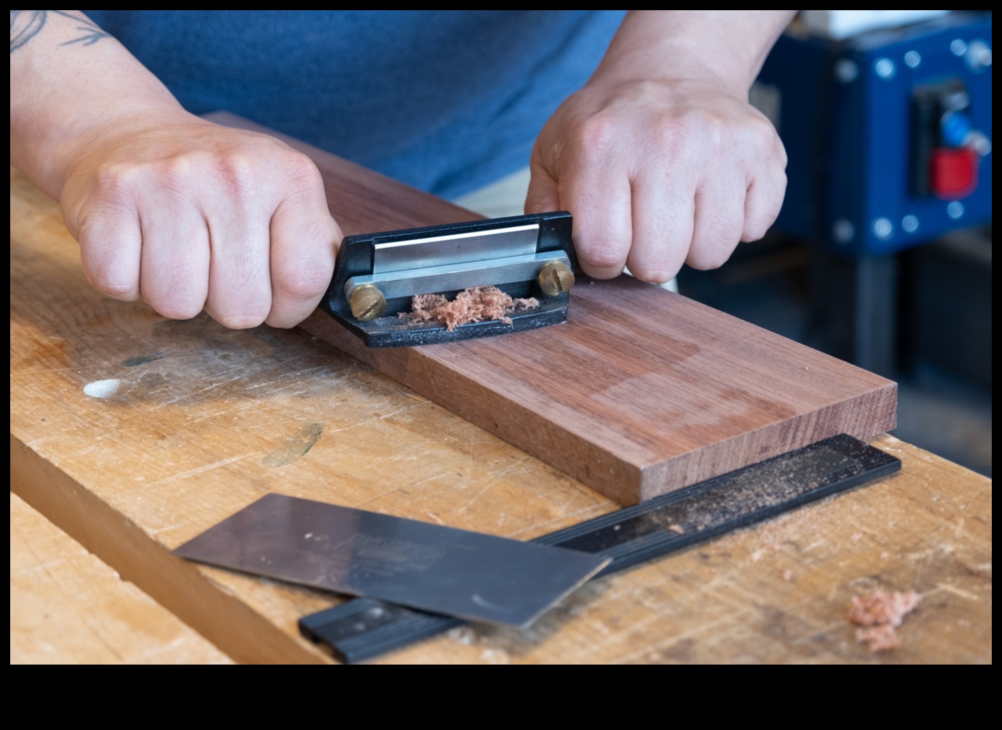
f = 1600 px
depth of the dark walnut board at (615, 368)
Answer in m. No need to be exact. 0.61m
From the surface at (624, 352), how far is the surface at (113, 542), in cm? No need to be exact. 20cm
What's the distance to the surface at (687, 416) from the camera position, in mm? 578mm
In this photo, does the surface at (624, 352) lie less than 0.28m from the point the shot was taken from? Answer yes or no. no
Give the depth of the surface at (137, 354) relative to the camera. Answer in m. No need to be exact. 0.66m
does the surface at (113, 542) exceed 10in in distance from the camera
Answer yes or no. yes
